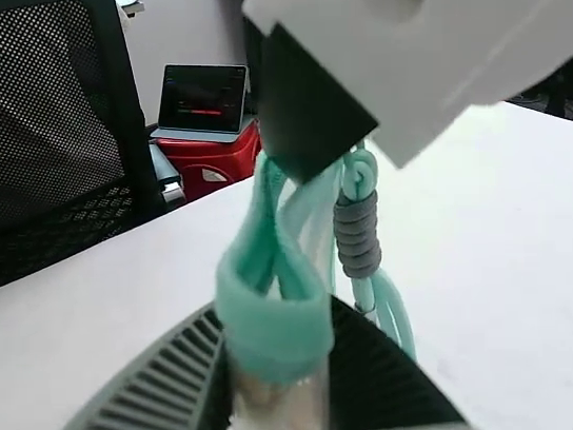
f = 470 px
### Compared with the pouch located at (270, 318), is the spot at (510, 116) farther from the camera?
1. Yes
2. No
1

